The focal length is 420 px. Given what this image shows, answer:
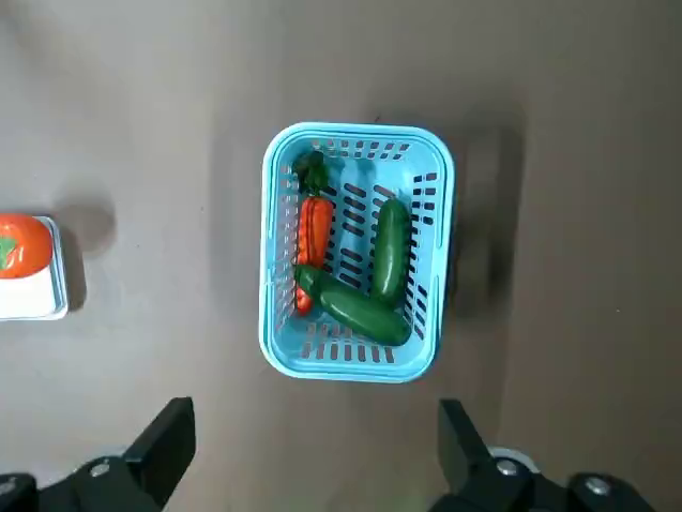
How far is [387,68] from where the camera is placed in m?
0.56

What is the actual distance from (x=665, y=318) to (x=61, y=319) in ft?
2.92

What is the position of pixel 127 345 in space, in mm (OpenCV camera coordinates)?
(-319, 134, 618)

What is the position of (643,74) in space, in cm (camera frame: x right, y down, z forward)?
(40.8, -24.4, 55.4)

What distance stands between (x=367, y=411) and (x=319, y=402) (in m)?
0.07

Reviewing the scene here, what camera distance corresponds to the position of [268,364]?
24.36 inches

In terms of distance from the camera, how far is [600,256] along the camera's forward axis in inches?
23.20

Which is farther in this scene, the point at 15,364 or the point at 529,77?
the point at 15,364

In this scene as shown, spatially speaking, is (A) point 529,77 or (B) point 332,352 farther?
(A) point 529,77

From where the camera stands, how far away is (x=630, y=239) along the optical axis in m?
0.58

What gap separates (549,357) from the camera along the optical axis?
0.61 m

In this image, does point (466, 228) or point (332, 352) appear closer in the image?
point (332, 352)

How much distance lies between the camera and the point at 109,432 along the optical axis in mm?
637

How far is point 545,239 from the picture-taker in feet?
1.93

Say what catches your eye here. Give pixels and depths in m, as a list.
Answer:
- shopping basket [355,359]: 0.481 m

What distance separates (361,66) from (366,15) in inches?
2.59

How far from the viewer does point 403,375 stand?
1.464ft

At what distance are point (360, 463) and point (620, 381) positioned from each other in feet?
1.35
